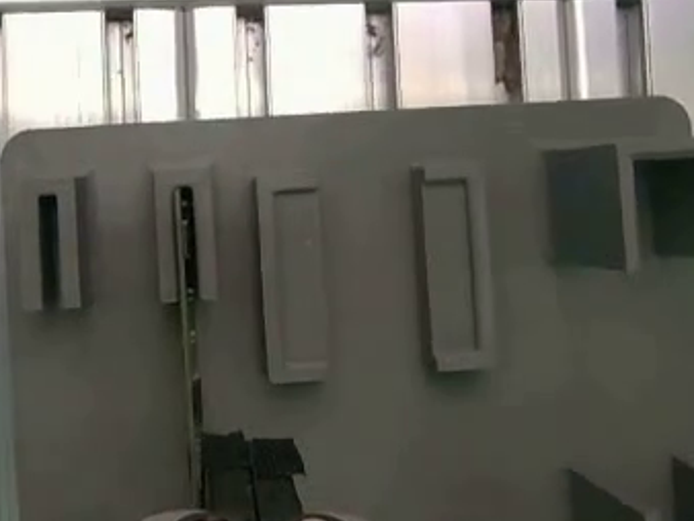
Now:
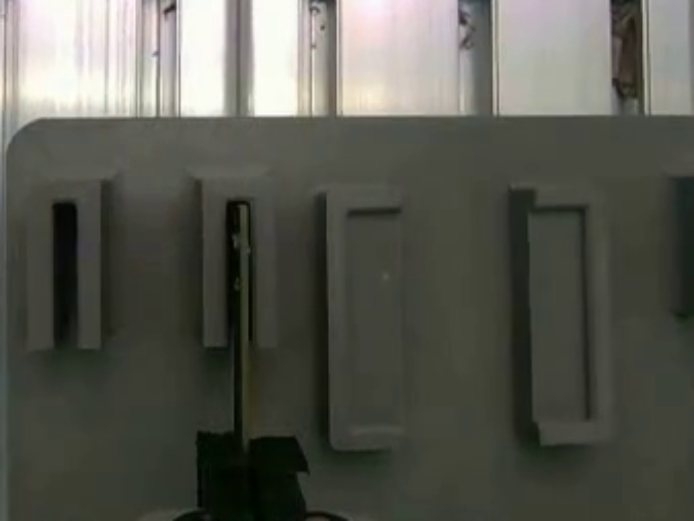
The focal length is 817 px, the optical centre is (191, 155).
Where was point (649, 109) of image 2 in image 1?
[527, 97]
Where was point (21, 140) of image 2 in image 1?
[11, 147]
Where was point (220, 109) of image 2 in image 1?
[174, 114]
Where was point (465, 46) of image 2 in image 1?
[375, 53]
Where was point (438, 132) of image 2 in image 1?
[349, 125]
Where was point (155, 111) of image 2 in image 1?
[120, 119]
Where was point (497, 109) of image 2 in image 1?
[400, 104]
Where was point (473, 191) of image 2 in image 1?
[379, 172]
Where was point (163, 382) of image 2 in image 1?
[134, 337]
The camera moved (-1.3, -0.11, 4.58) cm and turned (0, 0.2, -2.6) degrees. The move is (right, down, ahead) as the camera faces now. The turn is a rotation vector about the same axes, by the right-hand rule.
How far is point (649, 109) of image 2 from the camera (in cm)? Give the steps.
In image 1: (527, 97)
Lens distortion: small
Without the rotation = (527, 97) rotated by (0, -0.2, 2.6) degrees = (526, 112)
Disparity in x = 526 - 649 = -123 px
Pixels from centre = 526 - 191 = 335 px
Depth = (focal length · move right - pixels from centre · move ahead) / disparity = (817 · (-1.3) - 335 · 4.58) / (-123) = (-1062.1 - 1534.3) / (-123) = -2596.4 / (-123) = 21.1 cm
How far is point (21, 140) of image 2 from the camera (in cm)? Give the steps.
In image 1: (11, 147)
Lens distortion: small
Without the rotation = (11, 147) rotated by (0, -0.2, 2.6) degrees = (9, 139)
Disparity in x = 9 - 21 = -12 px
Pixels from centre = 9 - 191 = -182 px
Depth = (focal length · move right - pixels from centre · move ahead) / disparity = (817 · (-1.3) - (-182) · 4.58) / (-12) = (-1062.1 - (-833.56)) / (-12) = -228.54 / (-12) = 19.0 cm
